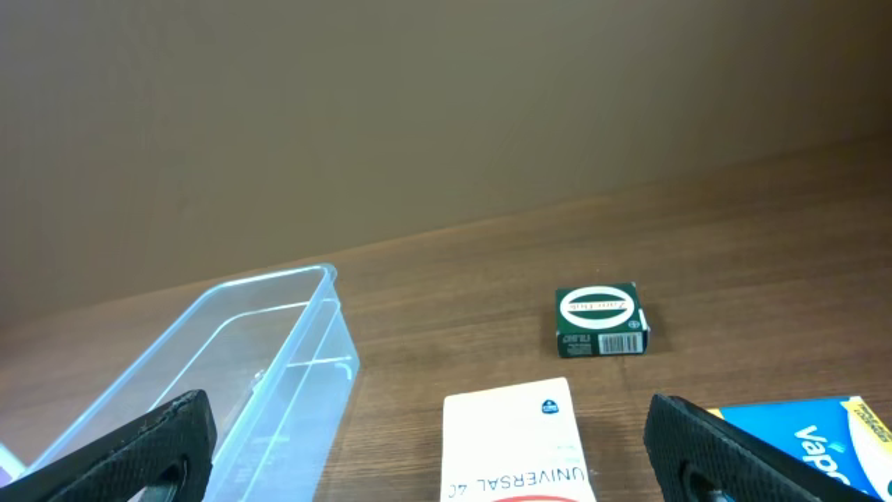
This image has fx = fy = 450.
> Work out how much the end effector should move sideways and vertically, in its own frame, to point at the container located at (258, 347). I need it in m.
0.173 meters left, 0.188 meters down
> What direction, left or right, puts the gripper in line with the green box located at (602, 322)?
right
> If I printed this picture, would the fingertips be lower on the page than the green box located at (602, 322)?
yes
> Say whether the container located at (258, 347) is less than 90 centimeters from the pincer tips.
yes
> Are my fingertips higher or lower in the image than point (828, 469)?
higher
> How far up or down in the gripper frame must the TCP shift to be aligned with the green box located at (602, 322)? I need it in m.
0.123 meters down
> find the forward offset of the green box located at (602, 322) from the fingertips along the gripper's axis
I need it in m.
~0.220 meters
